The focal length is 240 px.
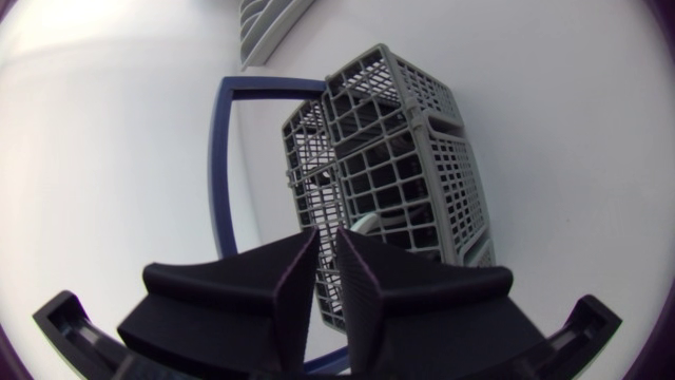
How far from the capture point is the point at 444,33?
0.700ft

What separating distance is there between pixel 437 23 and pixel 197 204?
636 millimetres

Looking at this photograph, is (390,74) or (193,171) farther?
(193,171)

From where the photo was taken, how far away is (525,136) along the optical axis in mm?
163

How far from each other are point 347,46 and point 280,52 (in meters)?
0.227

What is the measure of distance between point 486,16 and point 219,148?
27.8 cm

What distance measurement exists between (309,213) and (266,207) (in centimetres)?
37.3

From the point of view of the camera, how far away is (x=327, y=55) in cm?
37.0

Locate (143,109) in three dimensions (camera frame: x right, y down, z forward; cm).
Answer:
(-53.9, -18.4, 53.3)

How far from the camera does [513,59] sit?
160mm

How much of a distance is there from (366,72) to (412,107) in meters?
0.049

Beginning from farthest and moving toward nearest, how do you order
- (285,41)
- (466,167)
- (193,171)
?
(193,171) > (285,41) > (466,167)

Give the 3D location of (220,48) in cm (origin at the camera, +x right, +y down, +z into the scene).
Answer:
(-41.3, -48.1, 77.2)

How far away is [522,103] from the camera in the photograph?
16.2cm

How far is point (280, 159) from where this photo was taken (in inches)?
19.92

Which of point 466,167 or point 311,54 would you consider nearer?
point 466,167

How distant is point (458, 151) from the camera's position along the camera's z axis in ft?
0.557

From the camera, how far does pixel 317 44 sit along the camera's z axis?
38.7 cm

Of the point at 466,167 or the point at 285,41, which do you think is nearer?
the point at 466,167

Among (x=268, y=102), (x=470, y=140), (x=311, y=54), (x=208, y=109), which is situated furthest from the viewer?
(x=208, y=109)

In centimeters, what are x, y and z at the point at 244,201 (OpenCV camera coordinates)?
(-23.5, 8.2, 64.3)

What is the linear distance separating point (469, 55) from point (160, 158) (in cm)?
69.3

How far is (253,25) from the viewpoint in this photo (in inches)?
19.14
